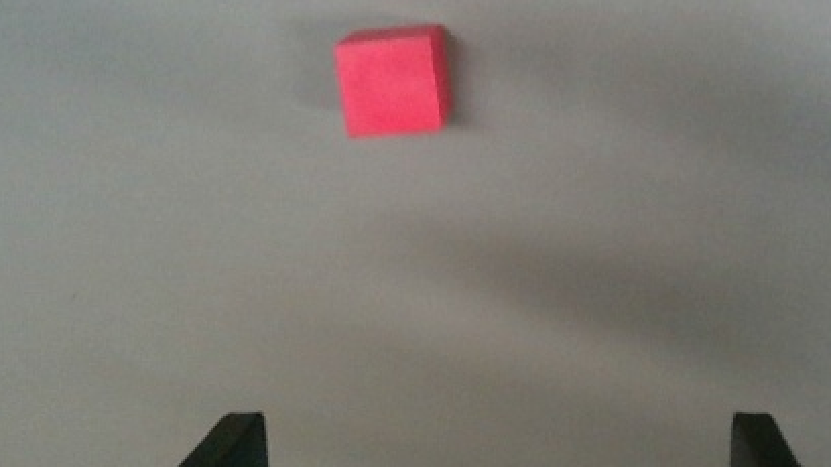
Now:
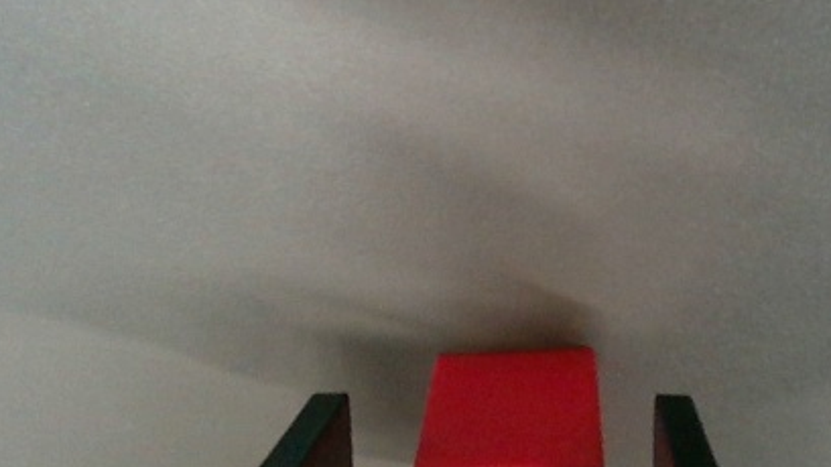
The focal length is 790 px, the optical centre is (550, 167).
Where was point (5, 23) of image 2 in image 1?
out of view
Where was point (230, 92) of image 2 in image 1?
out of view
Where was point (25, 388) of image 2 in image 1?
[128, 67]
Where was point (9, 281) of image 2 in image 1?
out of view
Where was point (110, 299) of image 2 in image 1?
[183, 2]
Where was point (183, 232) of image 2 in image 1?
out of view
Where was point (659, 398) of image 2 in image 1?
on the gripper
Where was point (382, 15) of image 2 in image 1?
out of view
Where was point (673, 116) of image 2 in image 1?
out of view
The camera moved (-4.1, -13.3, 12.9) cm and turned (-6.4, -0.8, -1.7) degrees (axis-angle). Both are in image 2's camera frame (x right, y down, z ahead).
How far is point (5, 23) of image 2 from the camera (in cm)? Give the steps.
In image 1: out of view, so can't triangulate
Depth ≈ 14.9 cm
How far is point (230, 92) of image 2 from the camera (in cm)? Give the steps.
In image 1: out of view, so can't triangulate
Depth ≈ 15.3 cm
